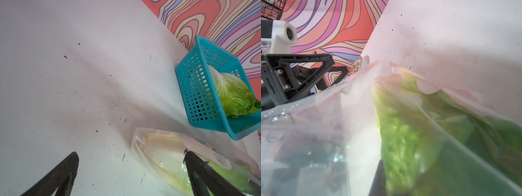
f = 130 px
Find how much deeper the point at column 335, row 43 is than the point at column 436, row 33 in this image. In cm, please.

28.1 cm

Find how much deeper the point at column 443, row 32 is than the point at column 508, row 29 in this image. In cm, please.

6.6 cm

Depth-wise, the point at column 510, row 51 or the point at column 326, row 34: which comes first?

the point at column 510, row 51

distance from the point at column 335, row 43 to the point at column 504, row 72? In cm, please.

54.4 cm

